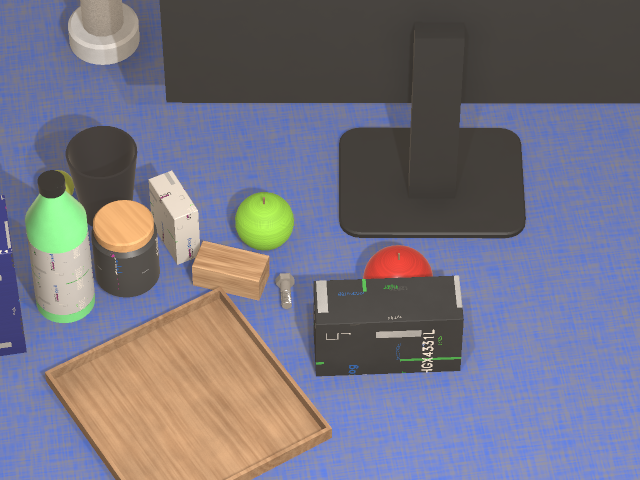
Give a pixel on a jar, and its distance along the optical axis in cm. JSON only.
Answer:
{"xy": [125, 248], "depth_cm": 291.4}

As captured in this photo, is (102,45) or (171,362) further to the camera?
(102,45)

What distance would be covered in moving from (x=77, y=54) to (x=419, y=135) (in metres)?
0.494

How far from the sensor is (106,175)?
3063 millimetres

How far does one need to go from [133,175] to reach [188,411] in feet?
0.988

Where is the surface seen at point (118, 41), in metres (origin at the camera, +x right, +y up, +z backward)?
(-0.249, 0.245, -3.199)

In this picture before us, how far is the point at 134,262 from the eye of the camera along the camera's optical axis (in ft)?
9.617

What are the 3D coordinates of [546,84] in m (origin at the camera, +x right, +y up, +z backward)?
(0.259, 0.178, -2.954)

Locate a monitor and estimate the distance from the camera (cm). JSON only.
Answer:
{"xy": [420, 72], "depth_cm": 290.2}

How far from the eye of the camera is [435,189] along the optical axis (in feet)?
10.021

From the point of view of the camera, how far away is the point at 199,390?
2.894 m

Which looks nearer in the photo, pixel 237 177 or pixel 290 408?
pixel 290 408

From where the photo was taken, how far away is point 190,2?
285.6cm

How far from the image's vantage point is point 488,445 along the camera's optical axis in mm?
2849

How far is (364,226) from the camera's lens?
3.039 meters

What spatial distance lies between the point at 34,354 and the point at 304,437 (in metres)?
0.328

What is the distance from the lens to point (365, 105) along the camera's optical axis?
3178 mm

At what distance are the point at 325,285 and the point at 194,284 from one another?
0.193 m
